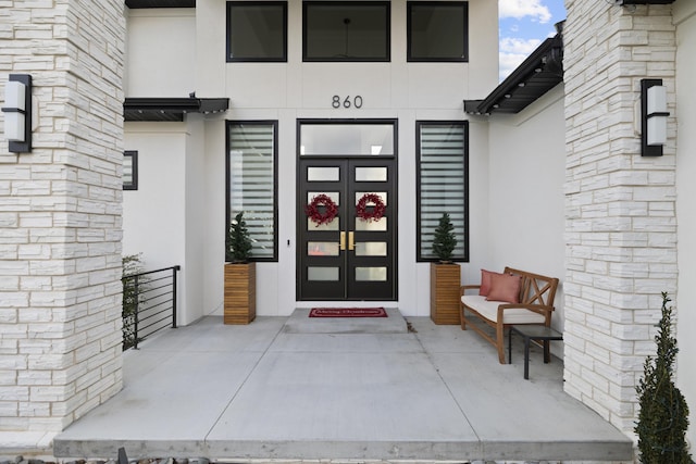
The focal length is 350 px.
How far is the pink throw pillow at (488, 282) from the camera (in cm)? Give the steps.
Endpoints: (490, 270), (484, 296)
Physical size ≈ 35.9 cm
Size in pixels = √((490 - 484)² + (296 - 270)²) = 27 px
Distance from the camera = focal length × physical size / size in pixels = 350 × 35.9 / 27 = 465.4 cm
